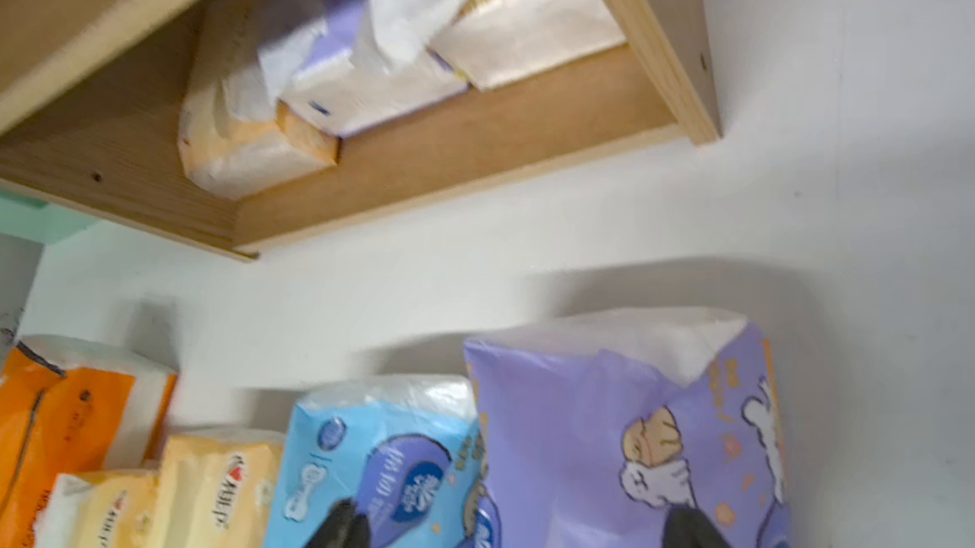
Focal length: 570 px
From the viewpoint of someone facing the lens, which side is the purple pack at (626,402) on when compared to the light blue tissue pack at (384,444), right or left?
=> left
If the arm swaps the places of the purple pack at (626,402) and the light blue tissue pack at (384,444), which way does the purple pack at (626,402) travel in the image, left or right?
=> left
